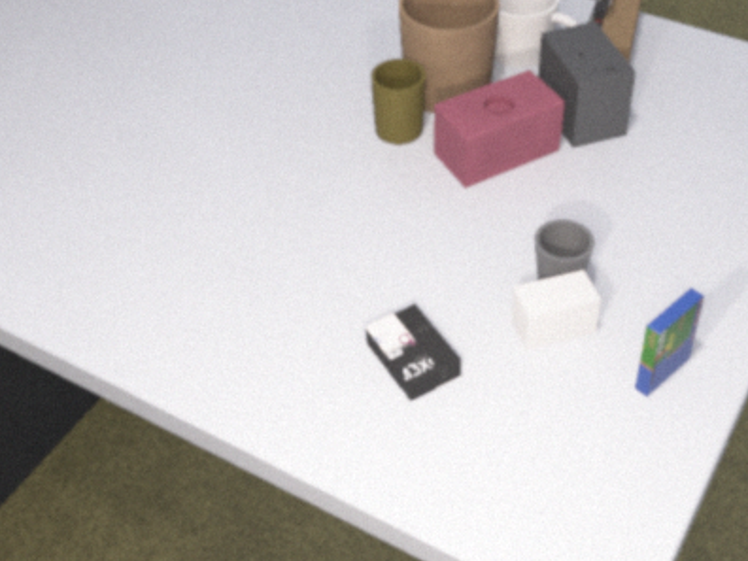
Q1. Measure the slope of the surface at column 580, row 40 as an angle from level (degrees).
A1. 0

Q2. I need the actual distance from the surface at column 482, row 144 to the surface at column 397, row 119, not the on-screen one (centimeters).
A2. 9

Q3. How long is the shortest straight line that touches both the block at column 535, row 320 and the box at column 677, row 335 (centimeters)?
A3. 5

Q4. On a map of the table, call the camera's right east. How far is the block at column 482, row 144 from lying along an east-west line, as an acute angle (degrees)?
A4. 28

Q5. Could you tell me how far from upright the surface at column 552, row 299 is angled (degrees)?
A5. 89

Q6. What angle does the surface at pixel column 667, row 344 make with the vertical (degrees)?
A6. 0

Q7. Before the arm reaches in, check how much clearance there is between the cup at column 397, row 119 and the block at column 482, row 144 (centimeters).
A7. 2

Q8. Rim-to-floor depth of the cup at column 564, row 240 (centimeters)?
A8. 4

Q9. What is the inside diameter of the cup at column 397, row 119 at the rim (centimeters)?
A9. 4

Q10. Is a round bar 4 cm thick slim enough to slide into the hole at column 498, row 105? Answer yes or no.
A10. no

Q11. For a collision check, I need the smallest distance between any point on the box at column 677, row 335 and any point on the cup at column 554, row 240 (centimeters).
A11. 9

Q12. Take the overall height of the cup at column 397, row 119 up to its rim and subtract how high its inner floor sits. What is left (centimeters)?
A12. 6

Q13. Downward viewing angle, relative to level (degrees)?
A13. 47

